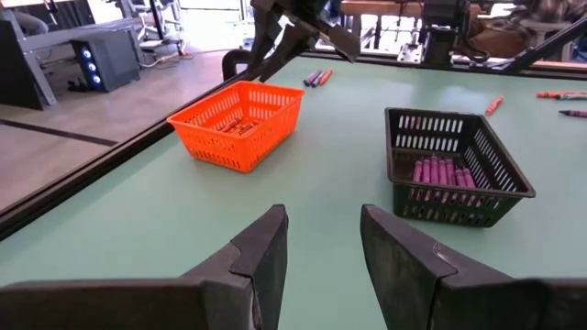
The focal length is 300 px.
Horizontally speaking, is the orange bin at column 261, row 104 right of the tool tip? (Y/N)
N
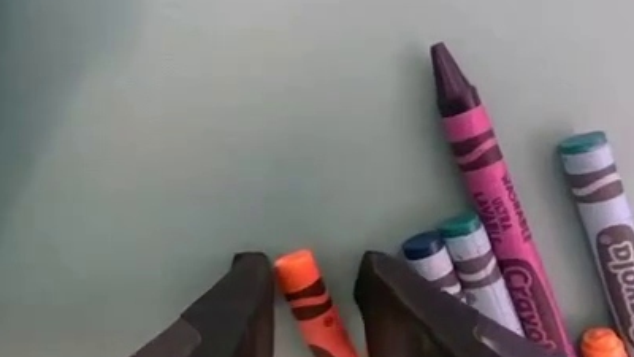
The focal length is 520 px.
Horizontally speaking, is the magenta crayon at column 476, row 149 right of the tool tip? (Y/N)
Y
